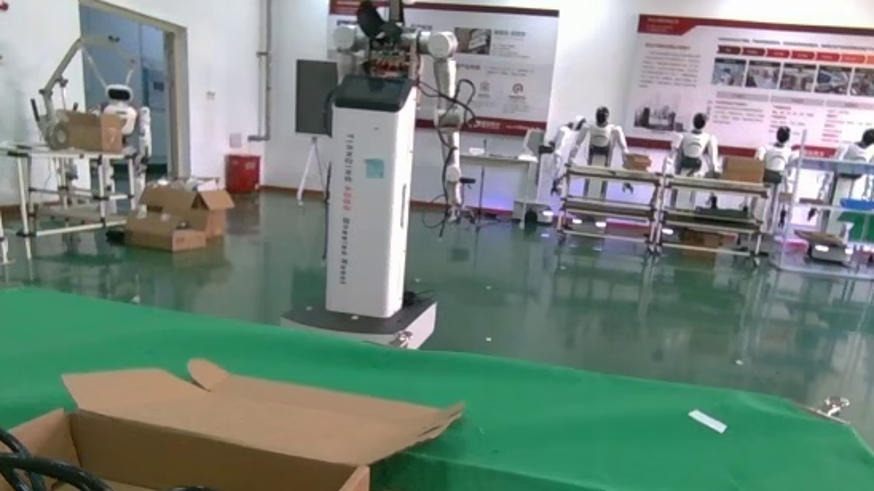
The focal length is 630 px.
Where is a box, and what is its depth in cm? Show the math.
Location: (739, 168)
Edge pixels: (724, 167), (763, 171)
Size in pixels = sqrt((763 - 724)^2 + (171 - 167)^2) = 39 px
Physical size: about 35.3 cm
Distance = focal length * physical size / size in pixels = 630 * 35.3 / 39 = 570.2 cm
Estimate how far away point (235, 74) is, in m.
6.621
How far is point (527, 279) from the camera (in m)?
4.654
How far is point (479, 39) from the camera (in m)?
6.287
